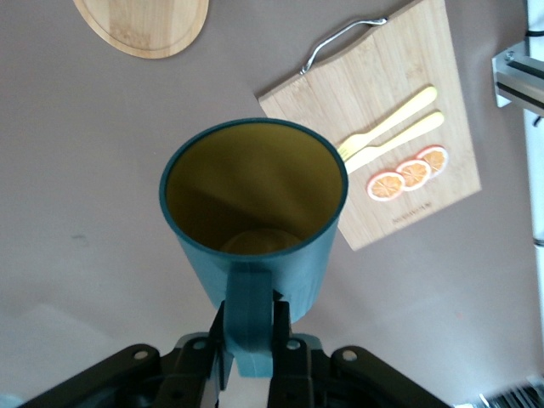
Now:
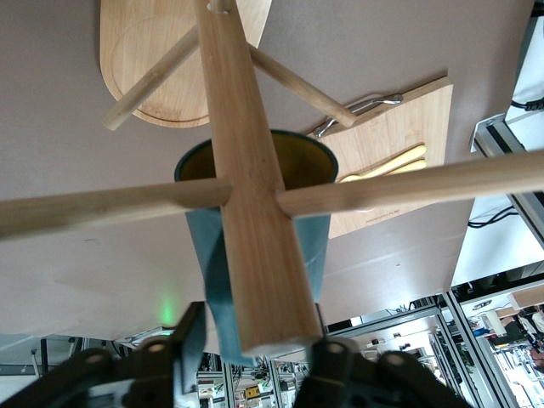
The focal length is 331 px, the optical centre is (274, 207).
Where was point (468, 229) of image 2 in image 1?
[538, 252]
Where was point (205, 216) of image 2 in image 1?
moved
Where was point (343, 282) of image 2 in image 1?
[391, 342]
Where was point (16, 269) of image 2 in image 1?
[2, 278]
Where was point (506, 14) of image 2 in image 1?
out of view
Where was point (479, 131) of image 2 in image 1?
[501, 70]
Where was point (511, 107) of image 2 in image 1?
[532, 38]
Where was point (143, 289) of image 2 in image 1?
[143, 329]
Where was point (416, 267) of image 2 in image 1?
[485, 321]
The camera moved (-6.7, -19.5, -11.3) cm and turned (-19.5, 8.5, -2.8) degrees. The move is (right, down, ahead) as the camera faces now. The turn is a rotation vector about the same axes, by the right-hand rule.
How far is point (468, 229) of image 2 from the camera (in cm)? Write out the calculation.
In image 1: (538, 252)
Lens distortion: small
Corrected for the turn = (538, 252) rotated by (19.5, -8.5, 2.8) degrees = (467, 150)
Parallax in y = 150 - 229 = -79 px
Pixels from centre = 150 - 207 = -57 px
Depth = (focal length * move down - pixels from centre * move ahead) / parallax = (331 * (-19.5) - (-57) * (-11.3)) / (-79) = (-6454.5 - 644.1) / (-79) = -7098.6 / (-79) = 89.9 cm
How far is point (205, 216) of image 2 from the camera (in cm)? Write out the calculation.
In image 1: it moved, so can't triangulate
Depth by eye: about 13.3 cm
